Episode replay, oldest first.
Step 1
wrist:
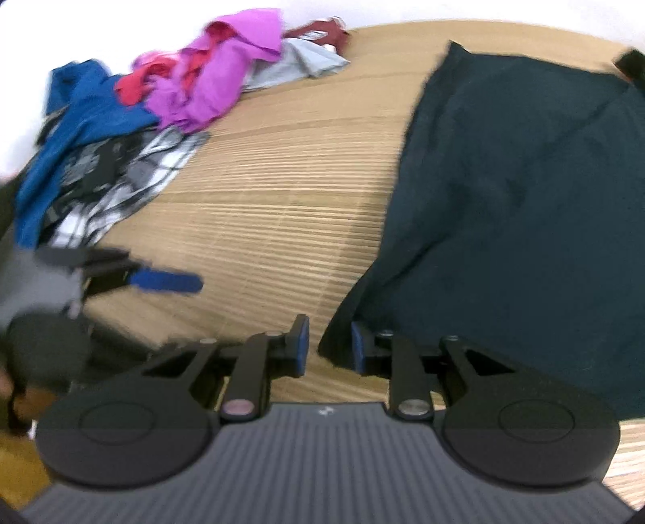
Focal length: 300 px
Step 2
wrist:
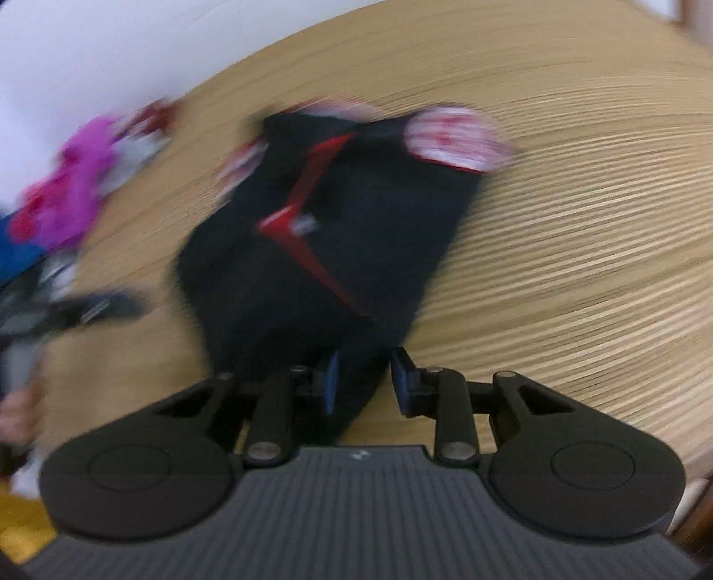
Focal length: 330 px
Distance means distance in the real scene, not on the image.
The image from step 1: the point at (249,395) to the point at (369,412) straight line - 2.9 centimetres
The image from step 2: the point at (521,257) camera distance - 17.7 centimetres
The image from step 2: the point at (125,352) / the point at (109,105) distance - 82.3 centimetres
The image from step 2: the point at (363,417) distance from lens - 15.7 centimetres
